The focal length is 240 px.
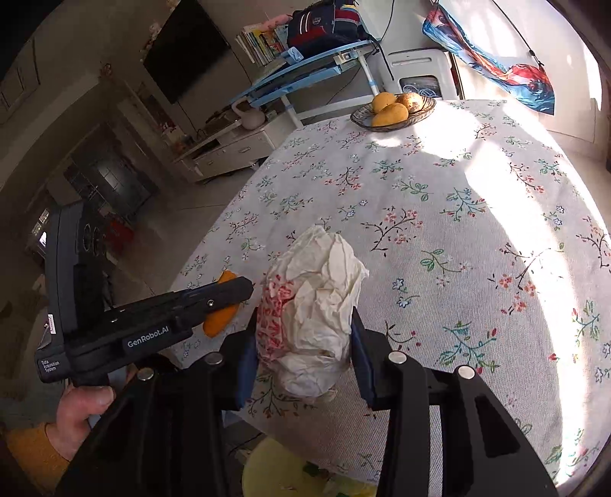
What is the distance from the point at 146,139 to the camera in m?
2.961

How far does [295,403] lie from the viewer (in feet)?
0.422

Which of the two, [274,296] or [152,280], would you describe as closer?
[274,296]

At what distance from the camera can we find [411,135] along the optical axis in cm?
27.0

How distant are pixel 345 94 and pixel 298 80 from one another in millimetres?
480

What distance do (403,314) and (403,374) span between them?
0.076m

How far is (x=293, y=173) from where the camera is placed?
1.118 ft

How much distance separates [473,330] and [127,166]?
211.68 inches

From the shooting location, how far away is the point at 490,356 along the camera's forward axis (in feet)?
0.299

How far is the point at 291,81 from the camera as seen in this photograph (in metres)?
0.898

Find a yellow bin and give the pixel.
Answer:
(290, 474)

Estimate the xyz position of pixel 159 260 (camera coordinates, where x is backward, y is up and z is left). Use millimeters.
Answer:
(-1643, -30, 1184)

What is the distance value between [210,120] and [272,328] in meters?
2.254

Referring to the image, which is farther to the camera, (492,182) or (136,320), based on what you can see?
(492,182)

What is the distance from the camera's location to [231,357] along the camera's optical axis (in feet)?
0.263

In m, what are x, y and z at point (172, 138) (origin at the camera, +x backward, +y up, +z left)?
(-2.293, 1.451, 1.647)

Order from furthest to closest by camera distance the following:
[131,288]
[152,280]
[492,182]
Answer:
1. [131,288]
2. [152,280]
3. [492,182]

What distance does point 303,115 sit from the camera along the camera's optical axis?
4.361ft
